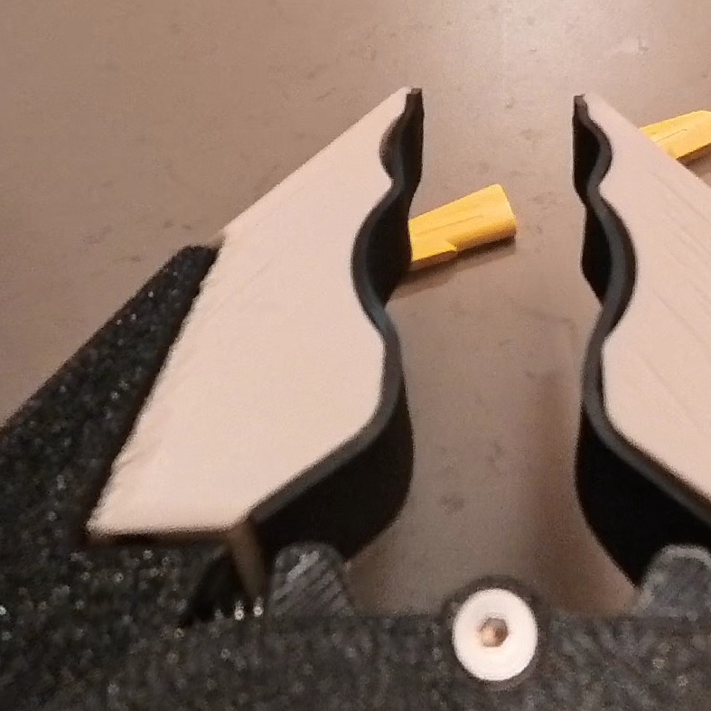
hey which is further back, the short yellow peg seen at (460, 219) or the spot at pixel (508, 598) short yellow peg seen at (460, 219)
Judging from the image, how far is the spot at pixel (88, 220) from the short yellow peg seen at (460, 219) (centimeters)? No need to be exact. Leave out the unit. 10
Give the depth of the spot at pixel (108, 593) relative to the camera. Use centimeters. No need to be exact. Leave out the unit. 7
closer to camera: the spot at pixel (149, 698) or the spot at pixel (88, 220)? spot at pixel (149, 698)
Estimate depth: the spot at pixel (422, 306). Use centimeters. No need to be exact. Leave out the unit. 19
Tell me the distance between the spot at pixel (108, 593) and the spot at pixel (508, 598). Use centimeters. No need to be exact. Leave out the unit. 3
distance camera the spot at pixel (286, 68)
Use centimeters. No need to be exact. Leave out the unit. 21
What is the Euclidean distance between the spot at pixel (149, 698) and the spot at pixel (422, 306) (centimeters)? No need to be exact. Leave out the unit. 14
